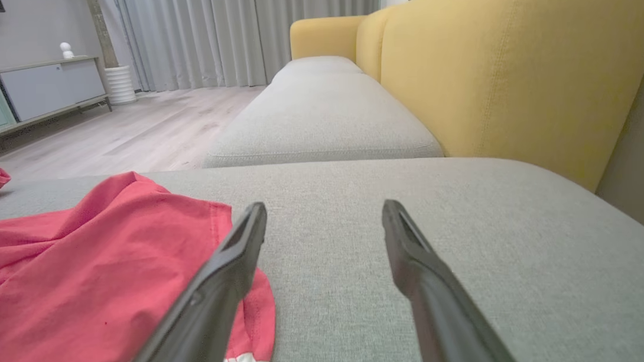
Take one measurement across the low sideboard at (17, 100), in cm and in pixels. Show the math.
True size ≈ 37.2 cm
Edge pixels: (9, 69), (25, 126)
Size in pixels = √((25 − 9)² + (126 − 69)²) = 59 px
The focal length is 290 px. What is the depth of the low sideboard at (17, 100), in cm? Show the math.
Depth = focal length × true size / size in pixels = 290 × 37.2 / 59 = 182.8 cm
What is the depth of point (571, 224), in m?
0.30
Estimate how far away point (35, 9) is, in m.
2.25
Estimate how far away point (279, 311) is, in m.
0.21
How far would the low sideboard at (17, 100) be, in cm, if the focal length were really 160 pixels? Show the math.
Depth = focal length × true size / size in pixels = 160 × 37.2 / 59 = 100.9 cm
